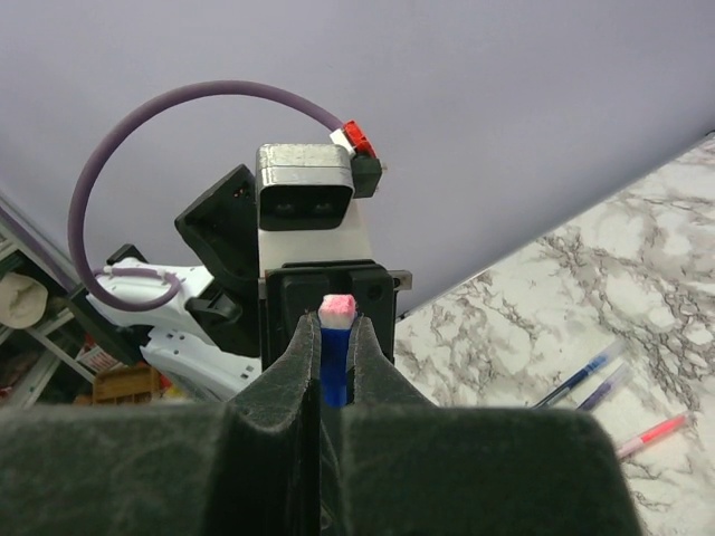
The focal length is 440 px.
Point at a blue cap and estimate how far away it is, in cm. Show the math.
Location: (333, 354)
Endpoints: (337, 294), (337, 407)
Apparent span = 407 - 294 = 113 px
Physical span ≈ 3.6 cm
Depth = focal length * physical span / apparent span = 440 * 3.6 / 113 = 14.0 cm
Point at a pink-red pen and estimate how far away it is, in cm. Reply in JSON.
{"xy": [651, 437], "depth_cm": 40.9}
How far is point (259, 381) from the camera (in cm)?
9.1
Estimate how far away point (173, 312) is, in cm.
39.0
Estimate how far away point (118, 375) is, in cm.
225.7
